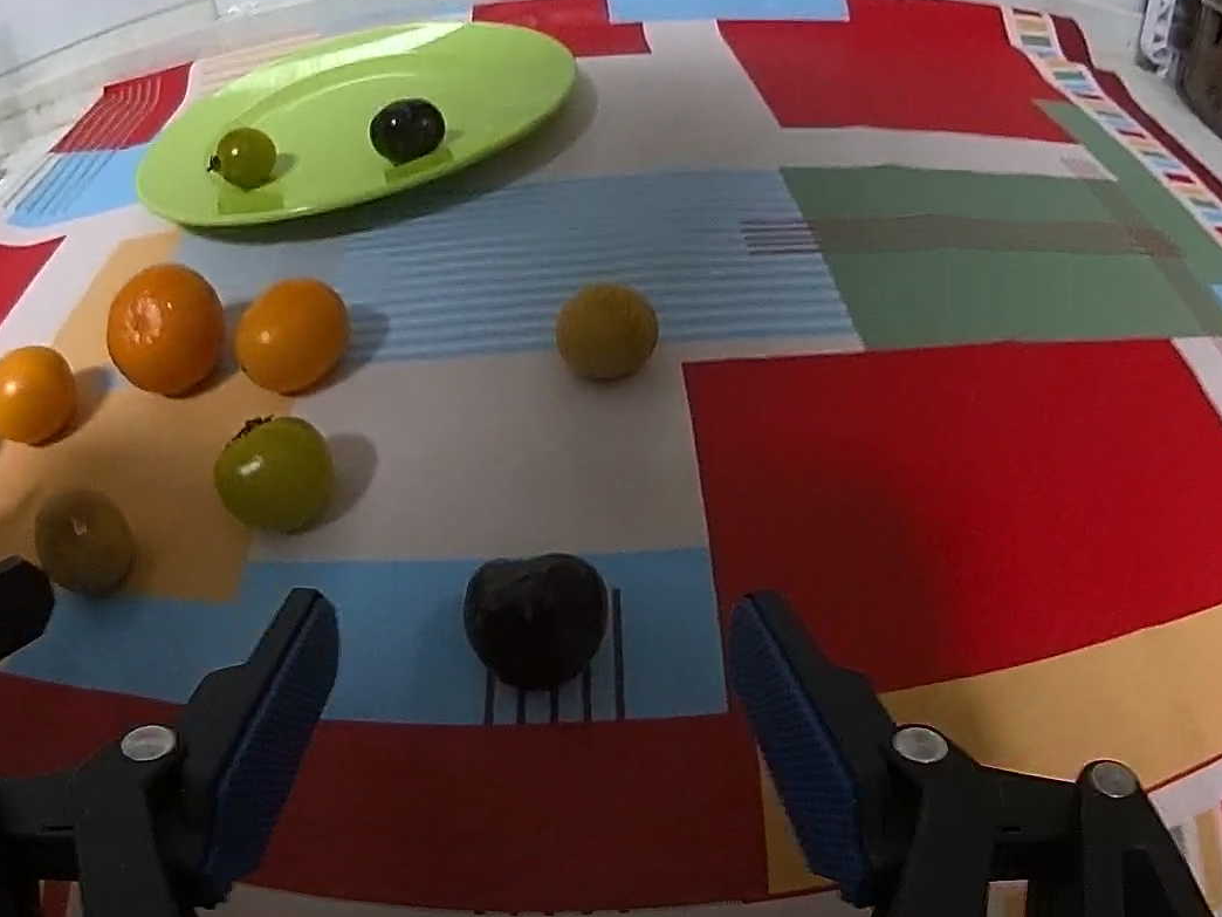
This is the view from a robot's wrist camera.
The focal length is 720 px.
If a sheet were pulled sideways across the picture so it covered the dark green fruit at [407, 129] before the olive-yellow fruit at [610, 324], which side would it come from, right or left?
left

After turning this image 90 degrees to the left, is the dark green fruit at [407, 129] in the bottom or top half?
bottom

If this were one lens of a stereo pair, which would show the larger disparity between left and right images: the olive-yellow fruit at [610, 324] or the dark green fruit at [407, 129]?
the olive-yellow fruit

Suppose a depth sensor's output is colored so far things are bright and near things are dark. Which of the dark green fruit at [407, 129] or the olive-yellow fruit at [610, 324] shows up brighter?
the dark green fruit

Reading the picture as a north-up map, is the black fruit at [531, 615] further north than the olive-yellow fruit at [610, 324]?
no

